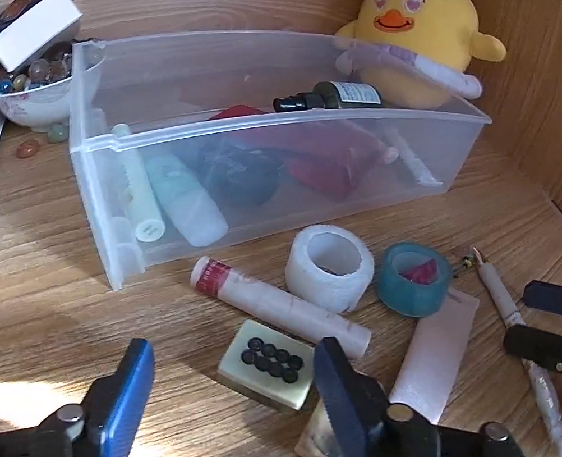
Question: Which object has the greater depth, the cream mahjong tile at x=268, y=365 or the yellow plush chick at x=419, y=36?
1: the yellow plush chick 2: the cream mahjong tile
Answer: 1

Question: Which lies at a shorter distance from the camera: the flat pale tube at x=436, y=362 or the spot at pixel x=455, y=76?
1: the flat pale tube at x=436, y=362 2: the spot at pixel x=455, y=76
Answer: 1

Question: How much depth separates the teal tape roll at x=414, y=280 from the spot at pixel x=488, y=59?
1: 3.0 centimeters 2: 12.3 centimeters 3: 6.1 centimeters 4: 24.9 centimeters
Answer: 2

Question: camera to the red label at x=213, y=277 distance pls
1: 14.6 centimeters 2: 45.0 centimeters 3: 25.6 centimeters
Answer: 1

Question: Need depth of the spot at pixel x=127, y=190 from the camera.
1: 11.7 centimeters 2: 3.2 centimeters 3: 6.1 centimeters
Answer: 1

Question: Report the depth value at the spot at pixel x=412, y=202.
1: 40.6 centimeters 2: 23.9 centimeters
Answer: 2

Question: 20 centimeters: is the spot at pixel x=104, y=233 farther than that from the camera?
1: No 2: Yes
Answer: 1

Question: In this picture, how far from the camera is the spot at pixel x=202, y=263?
1: 15.0 centimeters 2: 26.2 centimeters 3: 8.5 centimeters 4: 4.9 centimeters
Answer: 1

